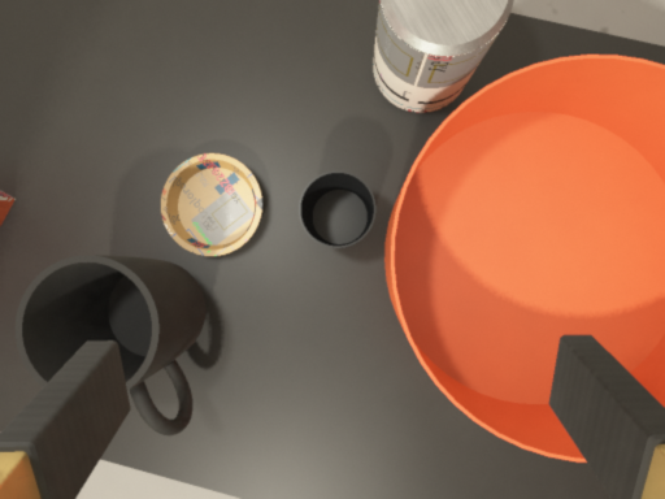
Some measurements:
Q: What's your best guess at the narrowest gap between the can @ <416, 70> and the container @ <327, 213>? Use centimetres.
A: ~7.0 centimetres.
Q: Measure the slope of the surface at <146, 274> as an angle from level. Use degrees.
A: ~90 degrees.
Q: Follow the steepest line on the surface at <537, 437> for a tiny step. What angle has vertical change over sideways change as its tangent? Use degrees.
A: ~89 degrees.
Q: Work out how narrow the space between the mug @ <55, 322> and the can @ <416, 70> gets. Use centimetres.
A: ~20.2 centimetres.
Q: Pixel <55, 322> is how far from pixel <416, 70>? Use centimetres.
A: ~28.2 centimetres.
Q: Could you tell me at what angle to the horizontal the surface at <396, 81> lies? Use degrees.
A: ~90 degrees.
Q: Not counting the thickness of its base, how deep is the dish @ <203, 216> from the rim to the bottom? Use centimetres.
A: ~1.3 centimetres.
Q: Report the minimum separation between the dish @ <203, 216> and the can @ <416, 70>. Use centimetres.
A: ~11.7 centimetres.
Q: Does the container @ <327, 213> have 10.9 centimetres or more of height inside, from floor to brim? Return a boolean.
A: False
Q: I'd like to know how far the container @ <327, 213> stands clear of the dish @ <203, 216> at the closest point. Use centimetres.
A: ~3.4 centimetres.
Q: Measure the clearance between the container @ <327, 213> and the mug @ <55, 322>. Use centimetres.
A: ~9.5 centimetres.
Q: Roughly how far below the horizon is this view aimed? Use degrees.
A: ~87 degrees.
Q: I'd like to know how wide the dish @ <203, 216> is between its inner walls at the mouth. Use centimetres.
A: ~6.9 centimetres.
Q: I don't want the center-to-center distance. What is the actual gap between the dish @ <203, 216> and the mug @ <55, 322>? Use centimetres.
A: ~1.5 centimetres.
